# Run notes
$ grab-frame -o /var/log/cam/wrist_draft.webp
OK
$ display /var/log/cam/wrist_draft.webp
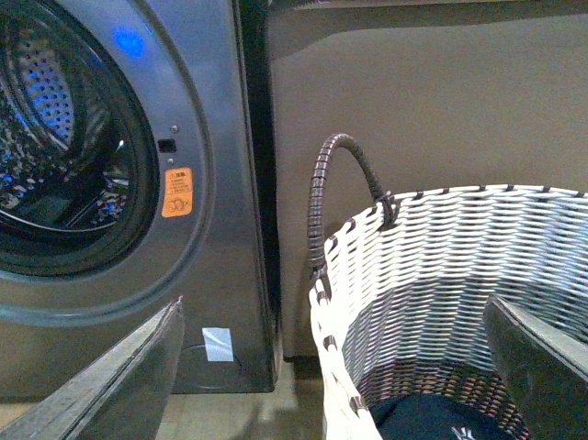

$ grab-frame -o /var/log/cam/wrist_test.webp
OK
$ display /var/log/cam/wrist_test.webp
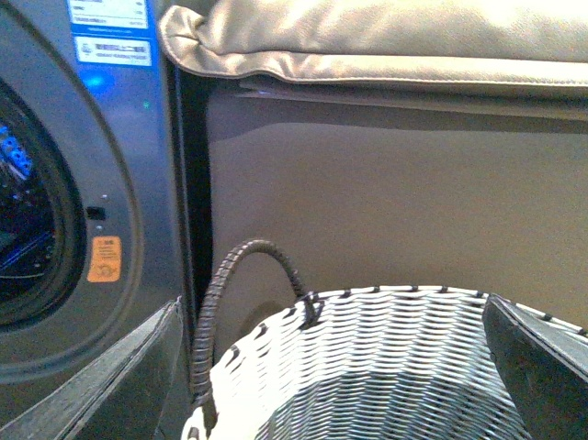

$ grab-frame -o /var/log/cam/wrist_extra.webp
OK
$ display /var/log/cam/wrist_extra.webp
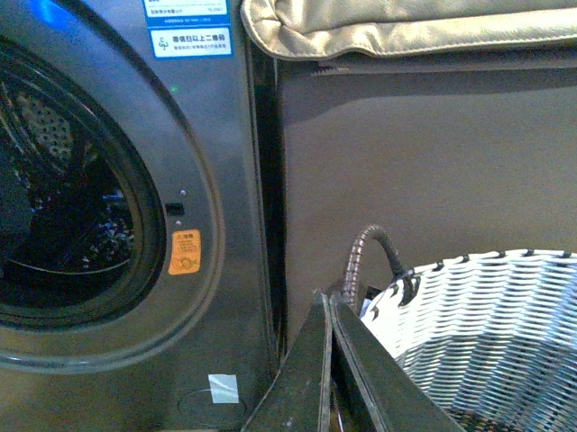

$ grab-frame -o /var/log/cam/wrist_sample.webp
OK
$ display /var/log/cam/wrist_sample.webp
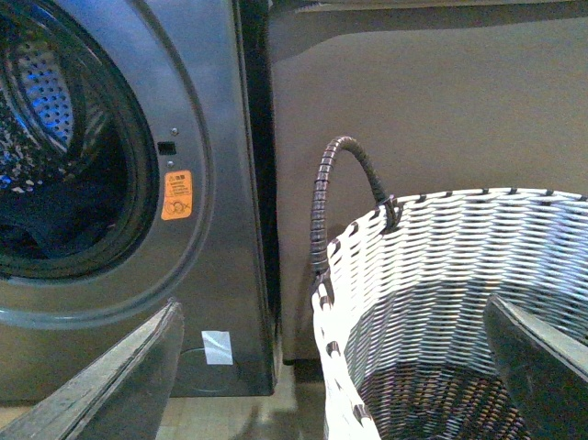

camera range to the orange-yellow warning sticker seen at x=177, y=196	42.7 centimeters
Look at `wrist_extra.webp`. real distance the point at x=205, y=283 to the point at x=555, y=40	40.8 centimeters
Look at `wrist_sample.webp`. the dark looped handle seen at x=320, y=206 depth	24.4 centimeters
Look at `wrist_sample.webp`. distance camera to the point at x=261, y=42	38.0 centimeters
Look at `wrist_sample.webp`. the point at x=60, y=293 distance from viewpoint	50.8 centimeters
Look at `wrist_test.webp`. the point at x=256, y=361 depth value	30.5 centimeters
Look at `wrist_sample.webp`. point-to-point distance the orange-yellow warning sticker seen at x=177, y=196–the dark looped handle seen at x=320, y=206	24.0 centimeters
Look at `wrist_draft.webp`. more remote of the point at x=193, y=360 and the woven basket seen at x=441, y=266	the point at x=193, y=360
